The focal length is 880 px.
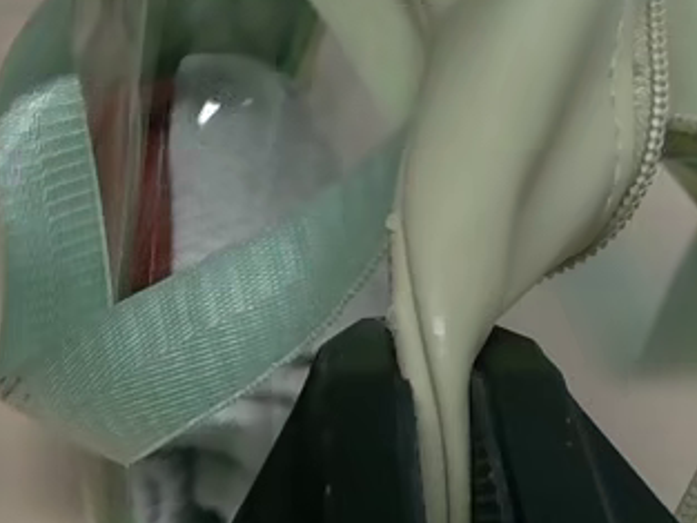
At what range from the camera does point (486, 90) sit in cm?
9.0

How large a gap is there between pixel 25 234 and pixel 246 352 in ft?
0.212

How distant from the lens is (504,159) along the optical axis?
86mm

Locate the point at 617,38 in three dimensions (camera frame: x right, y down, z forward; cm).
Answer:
(3.0, -2.5, 9.8)

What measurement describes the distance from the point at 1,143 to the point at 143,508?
0.079 m

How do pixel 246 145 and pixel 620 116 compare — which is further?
pixel 246 145

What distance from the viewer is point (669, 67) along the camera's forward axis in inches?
3.99

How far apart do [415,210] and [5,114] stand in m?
0.122

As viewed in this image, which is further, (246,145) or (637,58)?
(246,145)

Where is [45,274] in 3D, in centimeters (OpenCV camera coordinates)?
(-5.4, 0.2, 15.6)

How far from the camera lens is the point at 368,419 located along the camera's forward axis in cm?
7.1

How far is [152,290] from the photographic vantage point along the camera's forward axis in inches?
4.97

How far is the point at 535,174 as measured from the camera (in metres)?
0.090

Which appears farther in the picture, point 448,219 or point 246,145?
point 246,145

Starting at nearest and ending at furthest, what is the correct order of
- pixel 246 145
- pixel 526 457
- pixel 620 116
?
pixel 526 457 → pixel 620 116 → pixel 246 145

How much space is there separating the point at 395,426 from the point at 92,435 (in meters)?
0.082

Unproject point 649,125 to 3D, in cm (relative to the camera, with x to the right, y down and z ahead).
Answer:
(3.2, -1.5, 9.5)

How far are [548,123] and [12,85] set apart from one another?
12.8cm

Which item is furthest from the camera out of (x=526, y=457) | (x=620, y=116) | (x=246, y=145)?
(x=246, y=145)

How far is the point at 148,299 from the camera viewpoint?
0.416 ft

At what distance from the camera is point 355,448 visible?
69mm

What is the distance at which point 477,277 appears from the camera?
0.081 metres

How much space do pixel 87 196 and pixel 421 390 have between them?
106 millimetres
